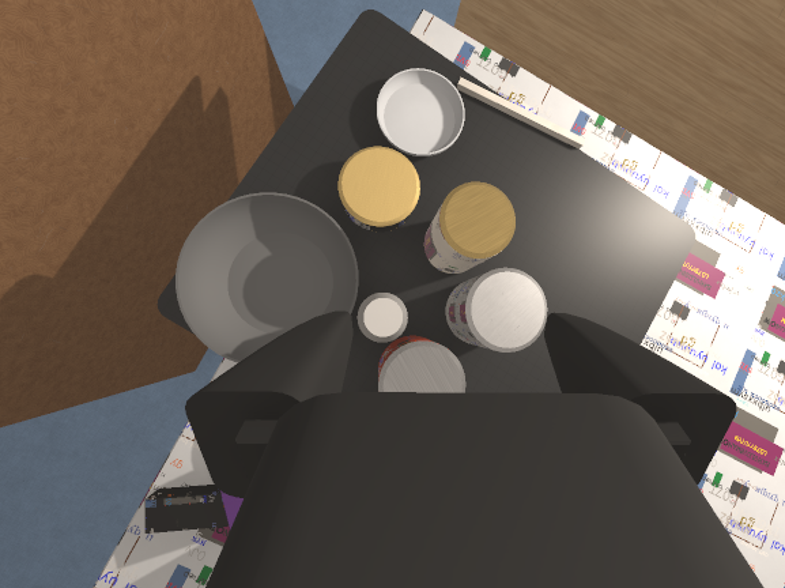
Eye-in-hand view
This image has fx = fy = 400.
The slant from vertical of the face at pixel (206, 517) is 90°.
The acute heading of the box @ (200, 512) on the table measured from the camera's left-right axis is 1°.
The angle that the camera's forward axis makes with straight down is 4°.
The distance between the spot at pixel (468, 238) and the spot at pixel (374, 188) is 14 centimetres.
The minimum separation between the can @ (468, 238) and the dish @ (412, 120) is 7 centimetres.
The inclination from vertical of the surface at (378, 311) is 90°.
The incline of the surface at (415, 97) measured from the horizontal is 0°.
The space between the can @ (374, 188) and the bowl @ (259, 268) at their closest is 2 centimetres.
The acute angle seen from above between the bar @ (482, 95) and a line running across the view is 23°.
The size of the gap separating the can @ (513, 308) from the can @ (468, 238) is 1 centimetre.
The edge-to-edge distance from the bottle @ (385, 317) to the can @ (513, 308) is 5 centimetres.
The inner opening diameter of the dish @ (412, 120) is 9 centimetres.
